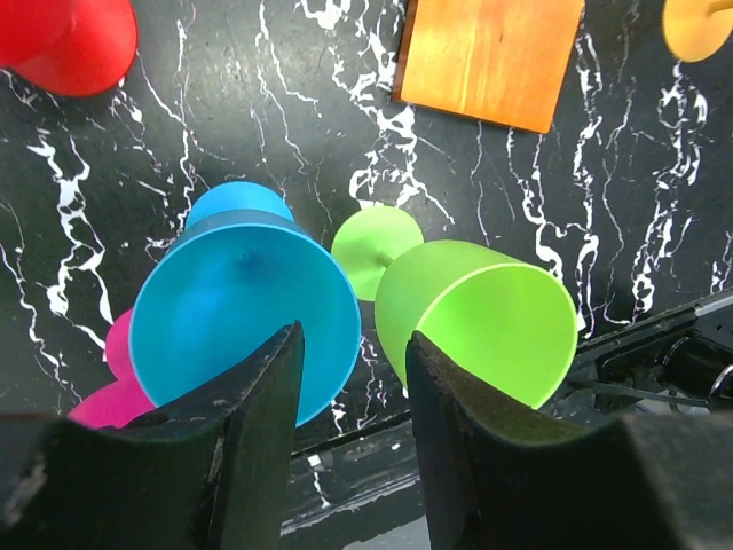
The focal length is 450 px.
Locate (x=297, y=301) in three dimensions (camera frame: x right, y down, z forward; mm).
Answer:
(-28, 11, 209)

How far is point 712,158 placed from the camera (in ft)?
1.330

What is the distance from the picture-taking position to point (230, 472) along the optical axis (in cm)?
6.8

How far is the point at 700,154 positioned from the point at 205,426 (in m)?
0.489

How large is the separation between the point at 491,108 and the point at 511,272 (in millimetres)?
157

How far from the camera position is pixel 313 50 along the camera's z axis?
28.6 centimetres

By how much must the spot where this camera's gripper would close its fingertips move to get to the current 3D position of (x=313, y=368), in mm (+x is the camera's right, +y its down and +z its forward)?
(-17, 19, 38)

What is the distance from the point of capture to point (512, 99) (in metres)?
0.312

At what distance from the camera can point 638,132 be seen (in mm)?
374

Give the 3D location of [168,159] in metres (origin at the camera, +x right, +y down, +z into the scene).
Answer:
(-0.120, -0.075, 0.283)

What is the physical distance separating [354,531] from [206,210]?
328 millimetres

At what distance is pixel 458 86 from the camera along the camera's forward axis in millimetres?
299

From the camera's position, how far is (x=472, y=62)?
11.65 inches

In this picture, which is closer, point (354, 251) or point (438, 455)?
point (438, 455)

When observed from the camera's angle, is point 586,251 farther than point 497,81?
Yes

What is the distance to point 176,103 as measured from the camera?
0.274 meters

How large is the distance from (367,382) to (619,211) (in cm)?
26.8

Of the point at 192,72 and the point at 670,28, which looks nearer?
the point at 192,72

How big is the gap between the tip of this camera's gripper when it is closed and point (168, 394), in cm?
7.3

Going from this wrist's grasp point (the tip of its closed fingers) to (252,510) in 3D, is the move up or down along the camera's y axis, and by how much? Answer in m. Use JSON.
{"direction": "down", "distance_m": 0.024}

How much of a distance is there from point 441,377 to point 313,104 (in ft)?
0.805

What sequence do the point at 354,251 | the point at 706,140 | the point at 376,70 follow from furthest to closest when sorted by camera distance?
the point at 706,140
the point at 354,251
the point at 376,70

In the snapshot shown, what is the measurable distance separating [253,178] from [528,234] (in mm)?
227

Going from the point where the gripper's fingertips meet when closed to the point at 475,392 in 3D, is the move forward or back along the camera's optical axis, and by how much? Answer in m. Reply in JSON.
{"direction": "back", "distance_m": 0.060}

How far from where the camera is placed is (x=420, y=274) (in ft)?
0.651

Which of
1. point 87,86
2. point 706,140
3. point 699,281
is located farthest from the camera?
point 699,281

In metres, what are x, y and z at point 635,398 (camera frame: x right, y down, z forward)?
(0.293, 0.127, 0.470)
